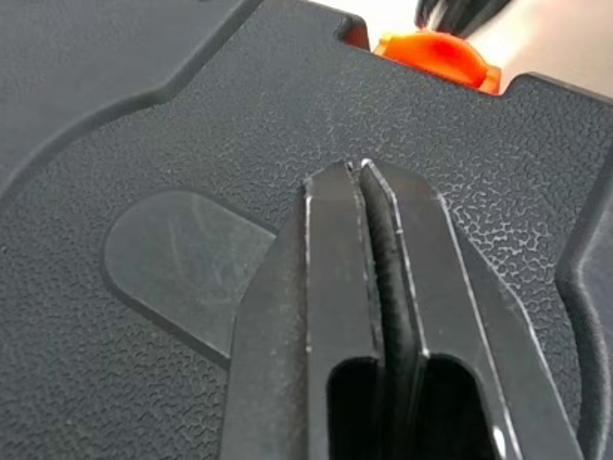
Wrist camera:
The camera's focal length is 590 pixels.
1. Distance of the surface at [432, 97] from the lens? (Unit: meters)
0.123 metres, roughly.
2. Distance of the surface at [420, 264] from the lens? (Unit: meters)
0.066 metres, roughly.
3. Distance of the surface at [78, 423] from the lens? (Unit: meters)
0.096 metres, roughly.
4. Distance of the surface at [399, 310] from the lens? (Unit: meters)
0.063 metres, roughly.
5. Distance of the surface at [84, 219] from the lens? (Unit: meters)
0.118 metres, roughly.
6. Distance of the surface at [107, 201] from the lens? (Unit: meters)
0.120 metres, roughly.
